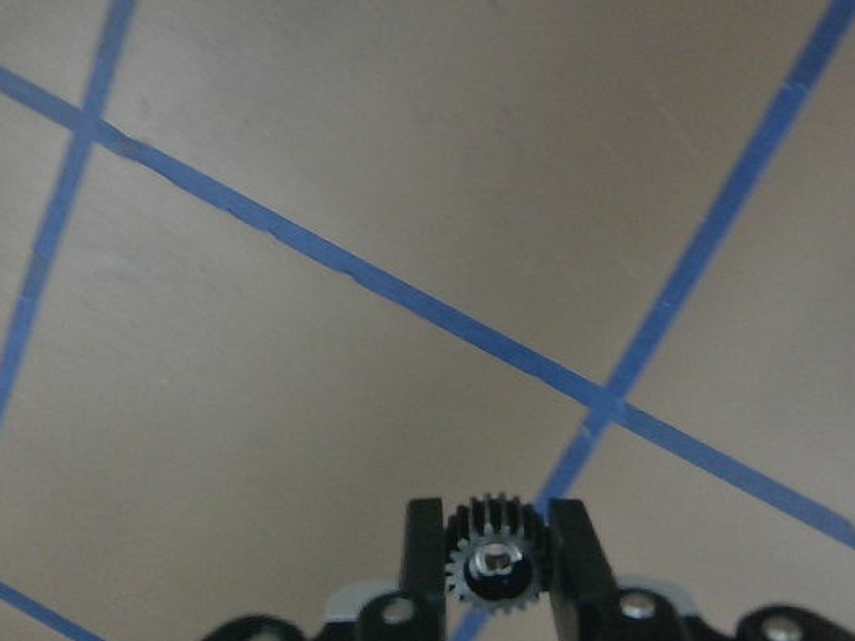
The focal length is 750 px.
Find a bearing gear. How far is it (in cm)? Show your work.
Pixel: (495, 534)
Edges: (492, 612), (497, 497)
Size in the image = √((497 - 492)² + (612 - 497)²) = 115 px
Physical size ≈ 2.1 cm
Depth = focal length · physical size / size in the image = 750 · 2.1 / 115 = 13.7 cm
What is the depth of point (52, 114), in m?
0.31
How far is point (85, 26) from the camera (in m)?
0.30
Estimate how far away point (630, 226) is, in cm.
28.5
